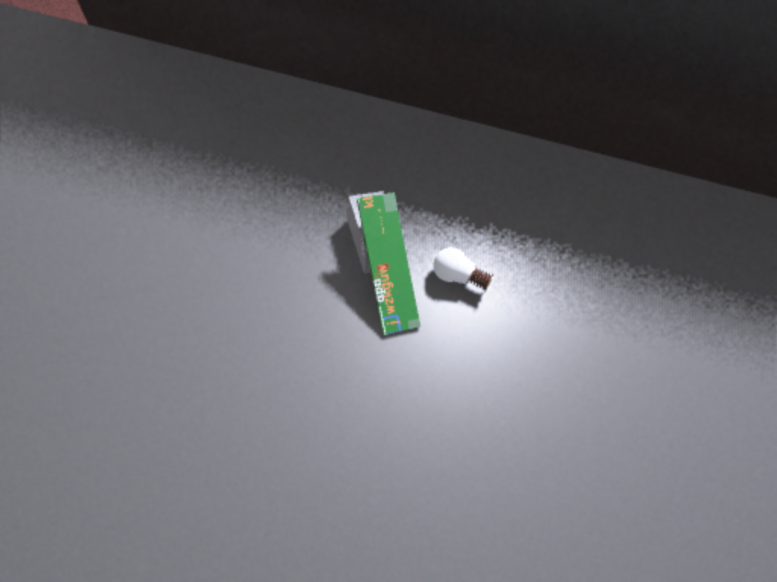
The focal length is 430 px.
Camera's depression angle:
59°
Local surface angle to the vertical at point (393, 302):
62°
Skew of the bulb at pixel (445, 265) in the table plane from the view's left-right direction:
26°
